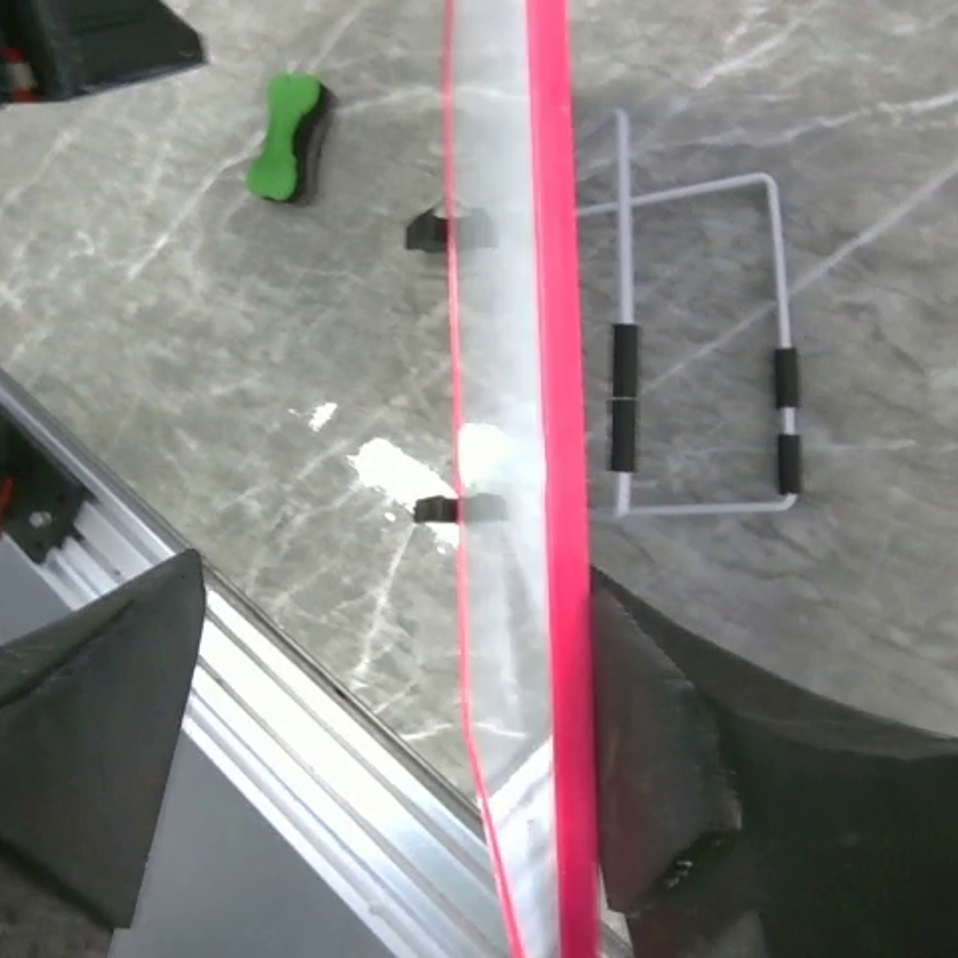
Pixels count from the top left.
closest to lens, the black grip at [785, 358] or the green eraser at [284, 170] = black grip
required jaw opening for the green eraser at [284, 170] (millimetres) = 33
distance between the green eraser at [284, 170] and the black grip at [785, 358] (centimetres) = 29
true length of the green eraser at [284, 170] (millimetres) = 74
